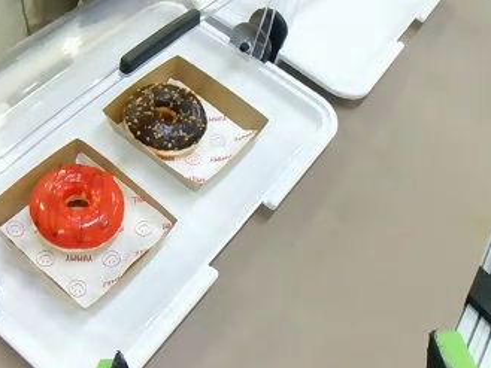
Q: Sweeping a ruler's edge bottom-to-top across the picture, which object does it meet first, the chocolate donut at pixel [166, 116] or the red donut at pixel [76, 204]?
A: the red donut
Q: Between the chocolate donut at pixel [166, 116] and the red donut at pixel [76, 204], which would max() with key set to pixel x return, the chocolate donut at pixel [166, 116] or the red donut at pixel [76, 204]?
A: the chocolate donut
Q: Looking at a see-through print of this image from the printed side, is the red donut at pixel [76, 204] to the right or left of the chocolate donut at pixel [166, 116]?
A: left
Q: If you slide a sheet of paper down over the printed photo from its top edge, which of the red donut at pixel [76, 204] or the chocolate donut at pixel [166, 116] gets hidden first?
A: the chocolate donut
